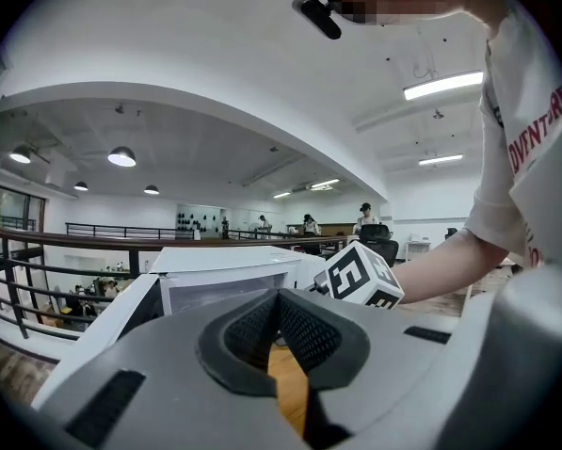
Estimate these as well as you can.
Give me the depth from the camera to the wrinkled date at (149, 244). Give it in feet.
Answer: not in this picture
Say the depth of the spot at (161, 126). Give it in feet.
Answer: 7.5 feet
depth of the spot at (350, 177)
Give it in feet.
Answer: 8.1 feet
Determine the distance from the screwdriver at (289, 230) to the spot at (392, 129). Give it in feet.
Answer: no screwdriver in view
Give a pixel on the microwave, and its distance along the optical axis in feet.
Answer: (218, 265), 0.9 feet
